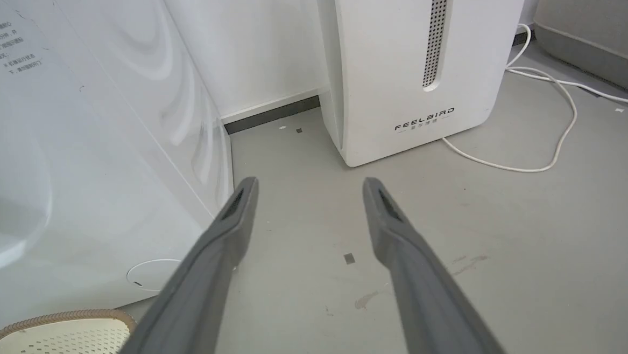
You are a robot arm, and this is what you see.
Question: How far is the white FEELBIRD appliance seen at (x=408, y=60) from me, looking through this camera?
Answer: 18.6 in.

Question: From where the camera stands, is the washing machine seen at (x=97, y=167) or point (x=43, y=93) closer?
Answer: Point (x=43, y=93).

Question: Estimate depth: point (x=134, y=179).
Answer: 12.3 in.

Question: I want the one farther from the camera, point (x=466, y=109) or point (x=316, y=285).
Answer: Point (x=466, y=109).

